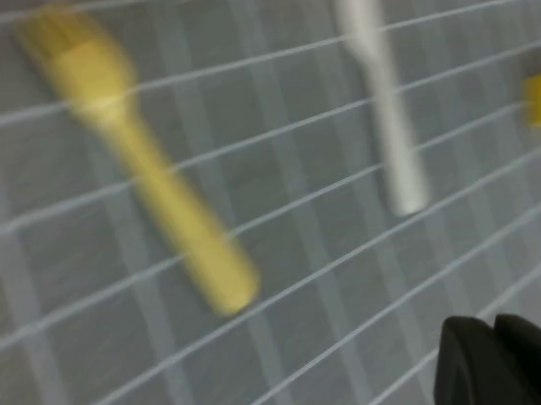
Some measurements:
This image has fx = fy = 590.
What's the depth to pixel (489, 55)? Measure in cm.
Approximately 44.5 centimeters.
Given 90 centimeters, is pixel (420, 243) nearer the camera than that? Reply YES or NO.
YES.
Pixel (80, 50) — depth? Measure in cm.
Approximately 26.3 centimeters.
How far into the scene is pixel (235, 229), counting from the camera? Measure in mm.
Approximately 296 millimeters.
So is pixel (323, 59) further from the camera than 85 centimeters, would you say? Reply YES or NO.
NO.
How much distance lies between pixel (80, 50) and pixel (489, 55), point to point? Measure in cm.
Approximately 30.9 centimeters.
